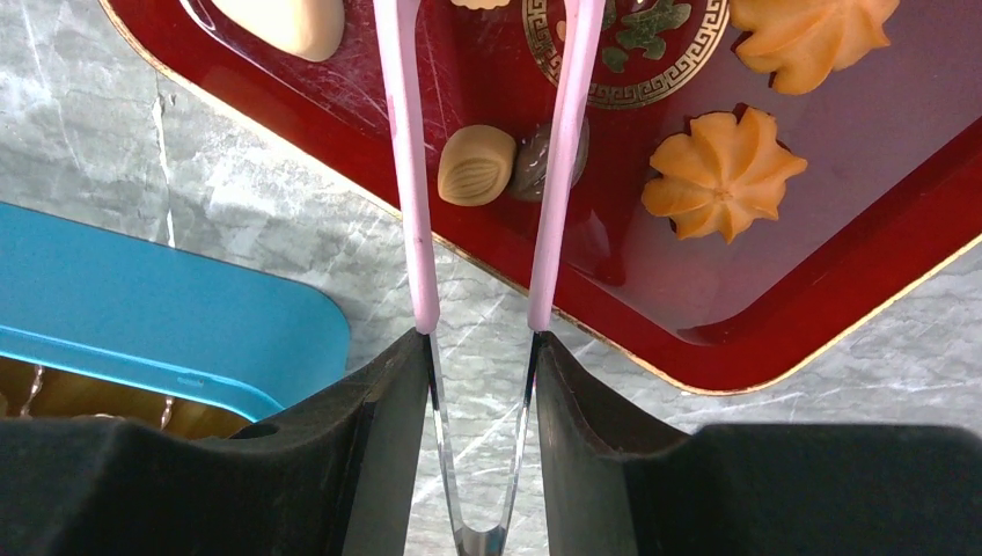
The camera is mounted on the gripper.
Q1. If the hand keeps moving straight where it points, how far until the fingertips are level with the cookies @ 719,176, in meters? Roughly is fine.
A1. 0.03 meters

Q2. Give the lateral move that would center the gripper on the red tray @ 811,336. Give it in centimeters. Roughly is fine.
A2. 11 centimeters right

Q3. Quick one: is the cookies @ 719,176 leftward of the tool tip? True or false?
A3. False

